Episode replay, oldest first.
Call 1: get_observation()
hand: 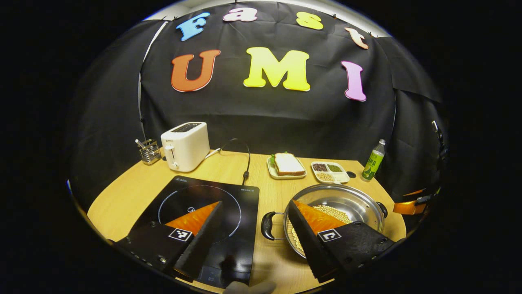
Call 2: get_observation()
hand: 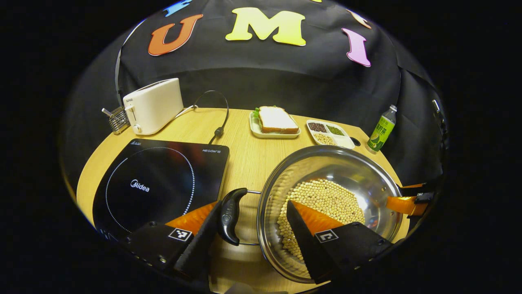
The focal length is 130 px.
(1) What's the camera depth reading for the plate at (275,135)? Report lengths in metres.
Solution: approx. 0.325 metres
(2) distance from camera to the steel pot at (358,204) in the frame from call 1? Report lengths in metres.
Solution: approx. 0.246 metres
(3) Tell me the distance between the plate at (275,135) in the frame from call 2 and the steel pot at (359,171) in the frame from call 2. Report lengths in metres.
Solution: approx. 0.220 metres
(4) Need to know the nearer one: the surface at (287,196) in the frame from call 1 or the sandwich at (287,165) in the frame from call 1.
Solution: the surface at (287,196) in the frame from call 1
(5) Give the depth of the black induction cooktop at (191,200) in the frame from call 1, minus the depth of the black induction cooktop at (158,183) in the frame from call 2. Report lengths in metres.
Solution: 0.119 metres
